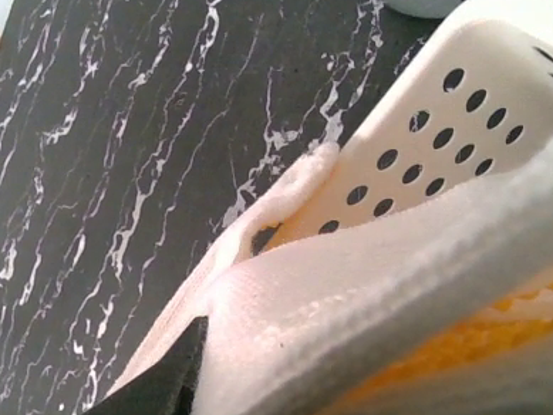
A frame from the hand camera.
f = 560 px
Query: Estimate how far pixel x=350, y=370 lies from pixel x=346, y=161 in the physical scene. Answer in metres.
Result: 0.117 metres
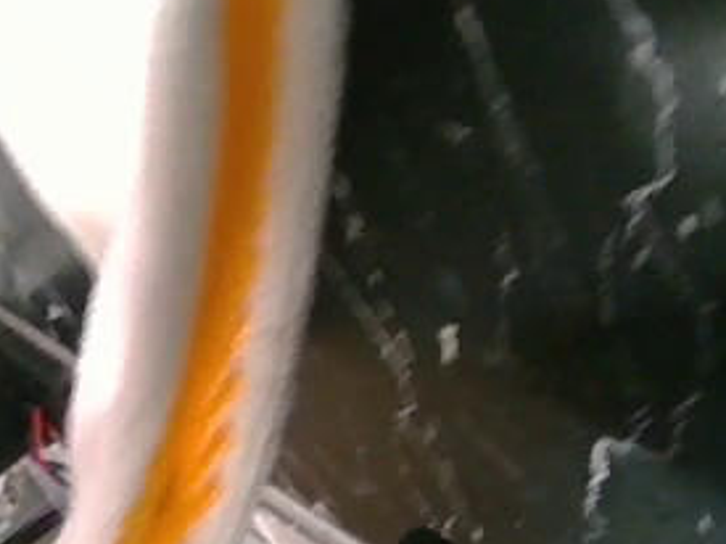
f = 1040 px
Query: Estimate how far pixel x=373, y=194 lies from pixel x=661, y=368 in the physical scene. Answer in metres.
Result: 0.048 metres
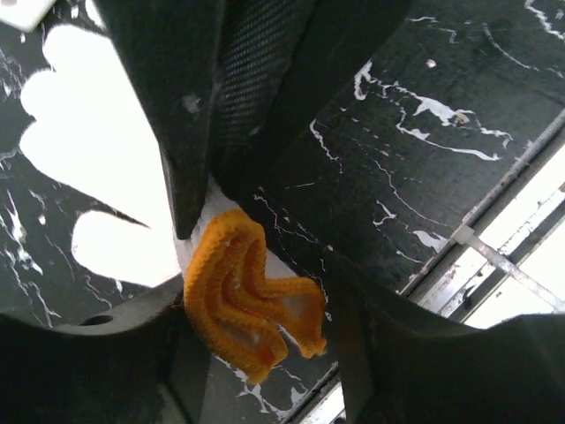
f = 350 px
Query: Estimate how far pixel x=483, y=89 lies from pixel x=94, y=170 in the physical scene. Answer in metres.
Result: 0.212 metres
